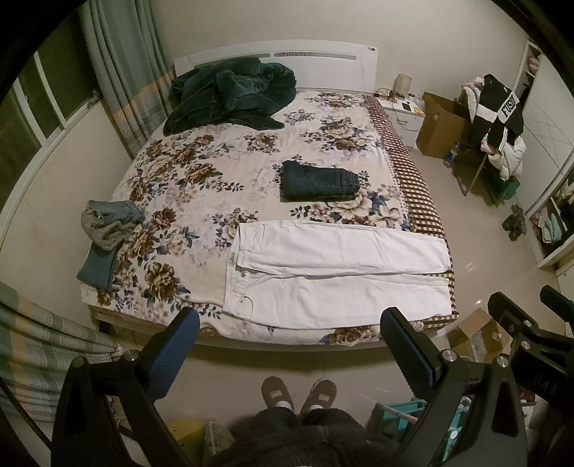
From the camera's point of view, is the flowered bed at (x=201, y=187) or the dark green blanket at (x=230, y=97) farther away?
the dark green blanket

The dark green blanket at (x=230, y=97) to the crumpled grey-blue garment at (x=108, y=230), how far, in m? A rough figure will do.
approx 1.06 metres

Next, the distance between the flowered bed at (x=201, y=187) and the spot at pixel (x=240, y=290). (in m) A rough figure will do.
I get 0.54 metres.

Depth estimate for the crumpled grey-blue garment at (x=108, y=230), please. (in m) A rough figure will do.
0.70 metres.

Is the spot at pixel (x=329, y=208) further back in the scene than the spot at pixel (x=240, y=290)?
Yes.

